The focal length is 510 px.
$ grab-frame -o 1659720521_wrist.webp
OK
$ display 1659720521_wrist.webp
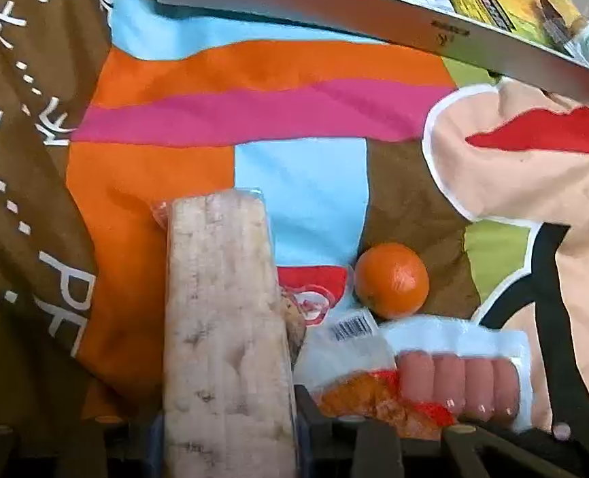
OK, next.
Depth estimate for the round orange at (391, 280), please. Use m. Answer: approx. 0.220 metres
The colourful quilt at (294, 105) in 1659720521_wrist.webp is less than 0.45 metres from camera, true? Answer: yep
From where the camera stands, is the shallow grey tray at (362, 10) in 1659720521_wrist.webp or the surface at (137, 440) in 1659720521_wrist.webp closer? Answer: the surface at (137, 440) in 1659720521_wrist.webp
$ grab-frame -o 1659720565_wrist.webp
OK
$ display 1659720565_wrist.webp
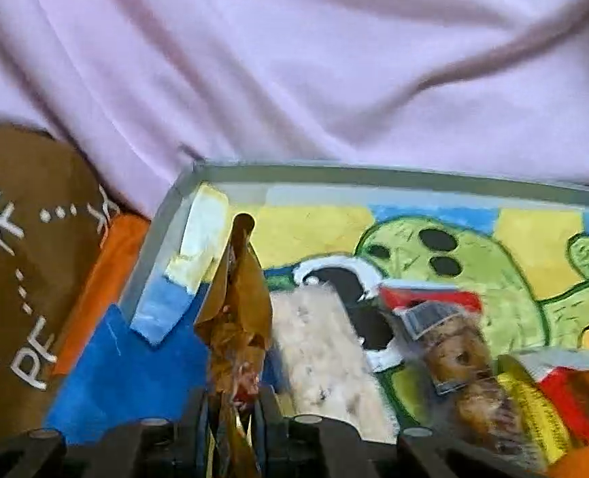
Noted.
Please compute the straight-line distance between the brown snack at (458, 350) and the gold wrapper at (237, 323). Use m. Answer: approx. 0.107 metres
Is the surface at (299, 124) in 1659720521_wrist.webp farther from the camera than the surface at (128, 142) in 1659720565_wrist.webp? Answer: nope
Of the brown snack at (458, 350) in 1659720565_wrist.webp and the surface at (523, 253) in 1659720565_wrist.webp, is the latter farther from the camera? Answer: yep
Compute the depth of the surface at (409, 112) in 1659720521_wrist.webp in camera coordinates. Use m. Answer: approx. 0.246 metres
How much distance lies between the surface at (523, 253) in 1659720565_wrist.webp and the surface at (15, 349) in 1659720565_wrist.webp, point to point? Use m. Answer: approx. 0.290 metres
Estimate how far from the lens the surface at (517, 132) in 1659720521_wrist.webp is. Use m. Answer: approx. 0.252 metres
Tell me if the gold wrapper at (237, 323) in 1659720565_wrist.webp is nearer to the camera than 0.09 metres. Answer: nope
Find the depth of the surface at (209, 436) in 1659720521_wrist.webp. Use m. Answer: approx. 0.109 metres
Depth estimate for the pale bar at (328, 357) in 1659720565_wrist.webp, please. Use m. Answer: approx. 0.198 metres
